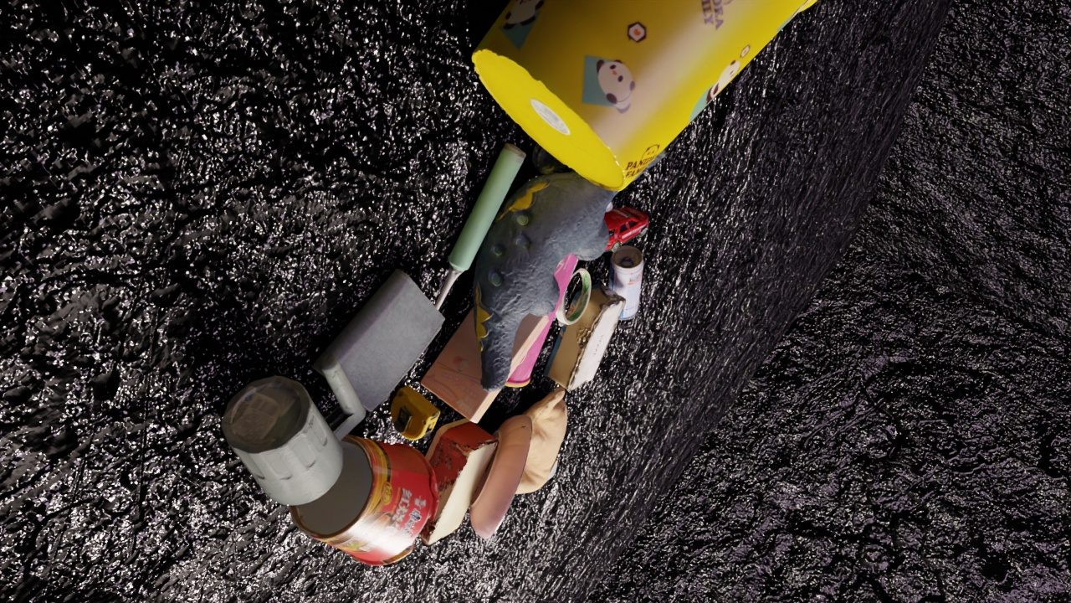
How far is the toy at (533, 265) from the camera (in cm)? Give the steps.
Edge pixels: (617, 191), (482, 372)
True size parallel to the image plane ≈ 25.9 cm
Size in the image = √((617 − 482)² + (372 − 191)²) = 226 px
Focal length ≈ 770 px
Distance from the camera = focal length × true size ÷ size in the image = 770 × 25.9 ÷ 226 = 88.2 cm
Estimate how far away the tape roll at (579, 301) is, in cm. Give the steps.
Edge pixels: (588, 272), (560, 325)
True size parallel to the image plane ≈ 8.9 cm
Size in the image = √((588 − 560)² + (325 − 272)²) = 60 px
Distance from the camera = focal length × true size ÷ size in the image = 770 × 8.9 ÷ 60 = 114.2 cm
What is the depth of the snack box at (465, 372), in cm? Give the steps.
Edge pixels: (546, 316), (472, 421)
True size parallel to the image plane ≈ 15.8 cm
Size in the image = √((546 − 472)² + (421 − 316)²) = 128 px
Distance from the camera = focal length × true size ÷ size in the image = 770 × 15.8 ÷ 128 = 95.0 cm
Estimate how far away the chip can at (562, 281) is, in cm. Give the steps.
Edge pixels: (572, 255), (515, 388)
True size parallel to the image plane ≈ 18.8 cm
Size in the image = √((572 − 515)² + (388 − 255)²) = 145 px
Distance from the camera = focal length × true size ÷ size in the image = 770 × 18.8 ÷ 145 = 99.8 cm
